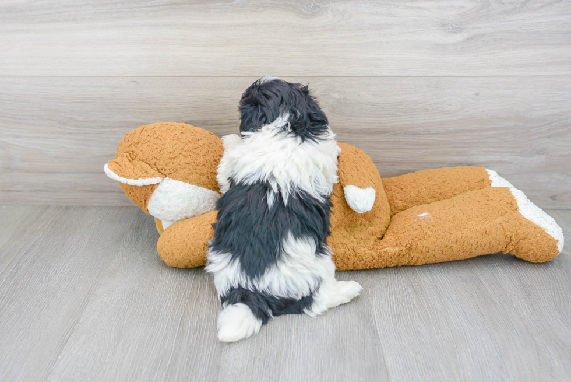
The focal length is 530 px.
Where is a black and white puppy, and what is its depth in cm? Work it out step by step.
Position in the image: (275, 213)
Edge pixels: (257, 332), (282, 80)
Apparent span = √((282 - 257)² + (332 - 80)²) = 253 px
True span ≈ 30.4 cm
Depth = focal length × true span / apparent span = 530 × 30.4 / 253 = 63.7 cm
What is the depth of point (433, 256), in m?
0.709
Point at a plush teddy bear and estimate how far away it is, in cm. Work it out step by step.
Position in the image: (356, 206)
Edge pixels: (108, 175), (562, 234)
Apparent span = √((562 - 108)² + (234 - 175)²) = 458 px
True span ≈ 61.5 cm
Depth = focal length × true span / apparent span = 530 × 61.5 / 458 = 71.2 cm
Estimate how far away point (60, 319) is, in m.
0.638
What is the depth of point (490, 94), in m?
0.802
